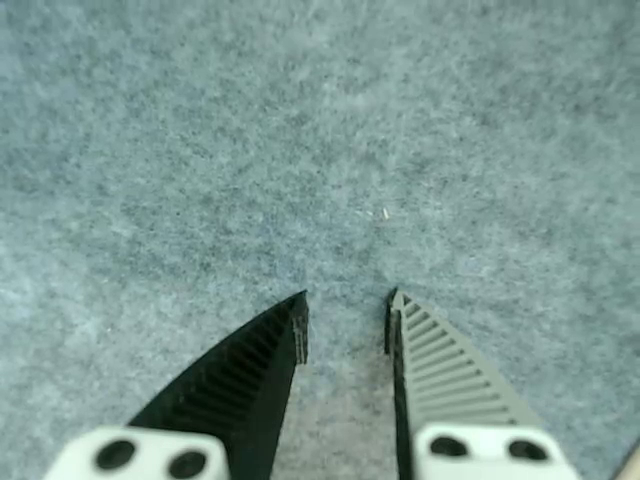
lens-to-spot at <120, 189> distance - 4.4 inches.
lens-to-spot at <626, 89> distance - 4.1 inches.
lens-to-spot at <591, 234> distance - 4.5 inches.
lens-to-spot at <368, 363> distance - 4.9 inches.
